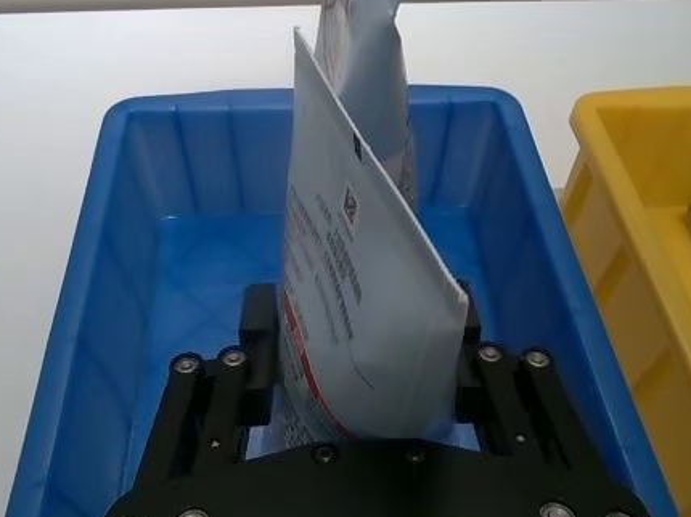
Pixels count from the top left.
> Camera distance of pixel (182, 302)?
Approximately 294 mm
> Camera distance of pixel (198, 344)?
Approximately 282 mm
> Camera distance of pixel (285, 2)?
Approximately 439 mm
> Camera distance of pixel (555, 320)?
Approximately 227 mm
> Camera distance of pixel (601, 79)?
Approximately 418 mm
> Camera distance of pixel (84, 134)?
Approximately 353 mm
